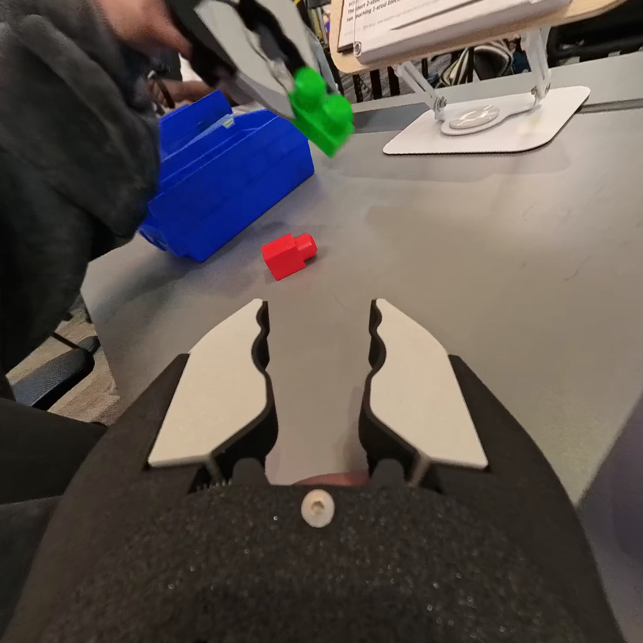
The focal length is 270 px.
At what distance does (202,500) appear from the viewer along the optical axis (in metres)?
0.050

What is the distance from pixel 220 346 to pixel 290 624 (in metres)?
0.073

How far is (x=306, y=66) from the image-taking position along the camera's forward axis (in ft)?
0.779

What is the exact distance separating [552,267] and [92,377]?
6.878 ft

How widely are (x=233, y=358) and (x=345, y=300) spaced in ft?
0.581

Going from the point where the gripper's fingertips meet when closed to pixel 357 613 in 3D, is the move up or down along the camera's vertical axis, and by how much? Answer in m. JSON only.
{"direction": "down", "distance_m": 0.051}

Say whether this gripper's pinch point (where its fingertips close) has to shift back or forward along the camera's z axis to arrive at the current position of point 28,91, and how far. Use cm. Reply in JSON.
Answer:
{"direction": "forward", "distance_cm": 9.6}

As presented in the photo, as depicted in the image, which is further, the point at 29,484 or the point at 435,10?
the point at 435,10

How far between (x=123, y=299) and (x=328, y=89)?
133.5 centimetres

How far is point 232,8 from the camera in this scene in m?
0.205

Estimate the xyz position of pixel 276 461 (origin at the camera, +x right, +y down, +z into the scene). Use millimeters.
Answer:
(-30, 93, 179)

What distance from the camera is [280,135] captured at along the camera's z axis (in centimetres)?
40.4

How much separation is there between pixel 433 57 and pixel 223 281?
13.826ft

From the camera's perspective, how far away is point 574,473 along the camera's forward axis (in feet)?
0.423

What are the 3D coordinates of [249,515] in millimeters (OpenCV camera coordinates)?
(-13, 35, 48)

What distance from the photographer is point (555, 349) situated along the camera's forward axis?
0.547 ft

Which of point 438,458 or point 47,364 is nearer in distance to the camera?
point 438,458

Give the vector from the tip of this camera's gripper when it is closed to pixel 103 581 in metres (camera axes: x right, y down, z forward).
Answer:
(-0.032, 0.049, -0.103)

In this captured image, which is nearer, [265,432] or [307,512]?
[307,512]

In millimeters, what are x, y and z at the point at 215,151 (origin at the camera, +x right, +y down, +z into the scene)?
(-208, -335, 531)

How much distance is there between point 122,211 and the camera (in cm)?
31.7

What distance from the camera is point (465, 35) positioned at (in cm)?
26.2

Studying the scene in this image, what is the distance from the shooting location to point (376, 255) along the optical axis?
0.924 feet

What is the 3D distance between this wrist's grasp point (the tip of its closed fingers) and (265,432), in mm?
83

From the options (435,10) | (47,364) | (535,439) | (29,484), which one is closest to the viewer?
(535,439)

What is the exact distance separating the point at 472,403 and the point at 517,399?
4.41 inches

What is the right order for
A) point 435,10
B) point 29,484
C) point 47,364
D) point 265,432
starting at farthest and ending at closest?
1. point 47,364
2. point 435,10
3. point 29,484
4. point 265,432
